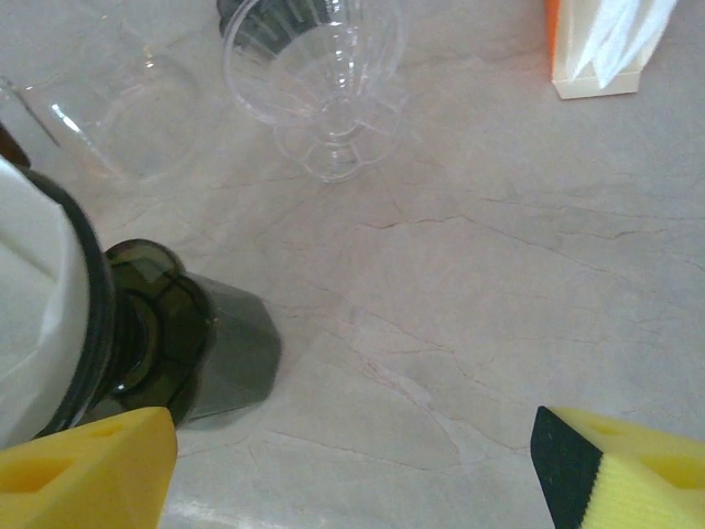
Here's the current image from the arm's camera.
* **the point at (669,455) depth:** 6.9 cm
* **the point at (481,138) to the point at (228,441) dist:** 25.8 cm
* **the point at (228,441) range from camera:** 27.4 cm
